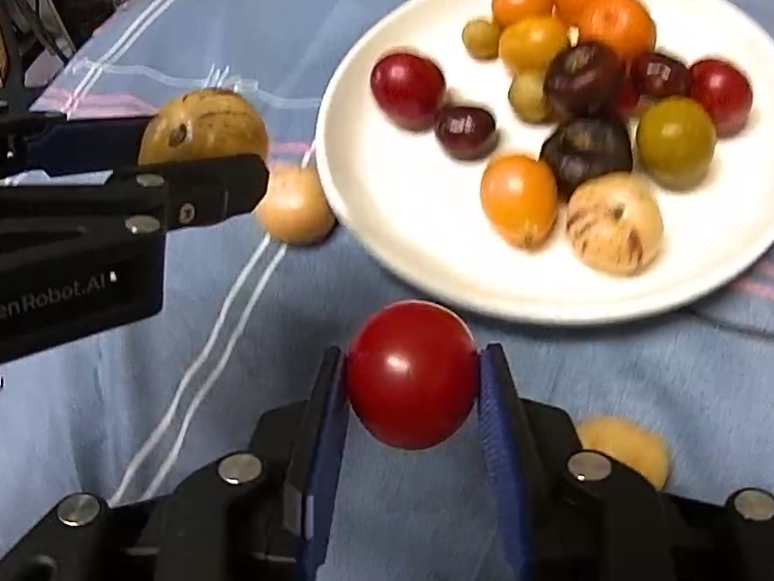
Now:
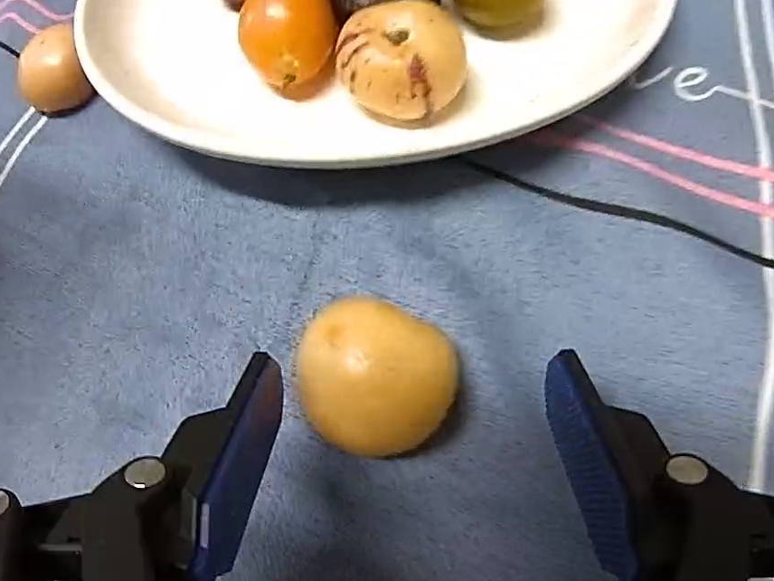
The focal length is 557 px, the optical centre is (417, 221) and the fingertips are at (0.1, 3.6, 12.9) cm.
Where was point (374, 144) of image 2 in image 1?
[601, 299]
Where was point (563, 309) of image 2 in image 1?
[732, 413]
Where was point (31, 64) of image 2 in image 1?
[274, 205]
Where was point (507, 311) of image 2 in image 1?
[694, 415]
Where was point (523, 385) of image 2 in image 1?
[705, 469]
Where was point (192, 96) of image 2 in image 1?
[435, 242]
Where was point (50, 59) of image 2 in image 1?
[293, 201]
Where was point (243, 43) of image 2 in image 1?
[485, 207]
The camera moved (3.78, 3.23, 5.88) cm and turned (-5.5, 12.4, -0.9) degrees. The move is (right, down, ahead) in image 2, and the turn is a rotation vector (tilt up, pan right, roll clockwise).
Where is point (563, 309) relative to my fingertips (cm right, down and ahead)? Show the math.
Same point in image 1: (732, 413)
Lens distortion: too large to triangulate
Estimated depth ≈ 15.0 cm
Right of the camera ≈ 4.1 cm
Down from the camera ≈ 2.5 cm
From the fingertips = (right, down, depth) - fingertips = (4.1, 2.5, 15.0) - (0.1, 3.6, 12.9) = (4.0, -1.1, 2.1) cm
Between the fingers? no
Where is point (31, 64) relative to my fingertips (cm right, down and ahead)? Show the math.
Same point in image 1: (274, 205)
Lens distortion: too large to triangulate
Estimated depth ≈ 19.3 cm
Right of the camera ≈ -16.8 cm
Down from the camera ≈ -6.8 cm
From the fingertips = (right, down, depth) - fingertips = (-16.8, -6.8, 19.3) - (0.1, 3.6, 12.9) = (-16.9, -10.4, 6.4) cm
Between the fingers? no
